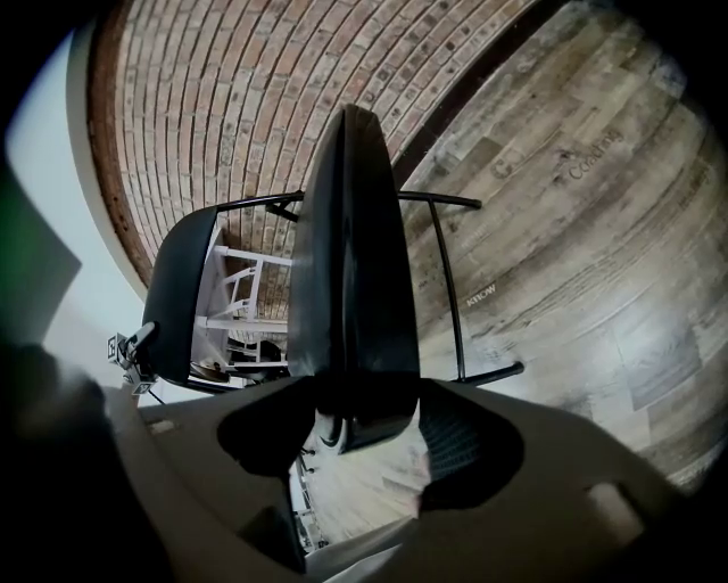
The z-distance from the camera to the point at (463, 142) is 43.5cm.
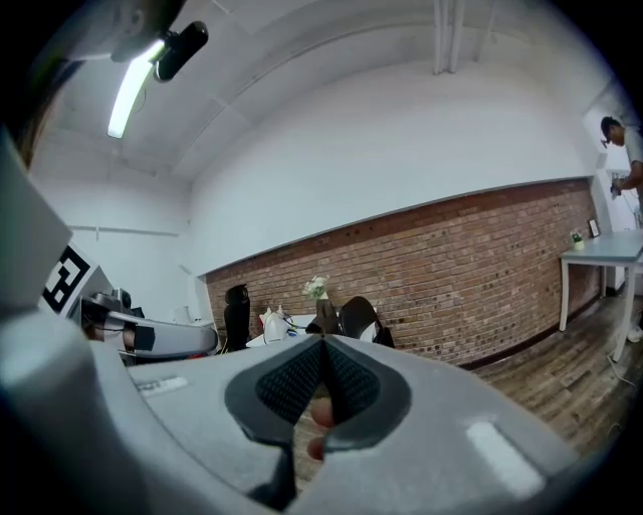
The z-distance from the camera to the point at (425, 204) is 91.4cm.
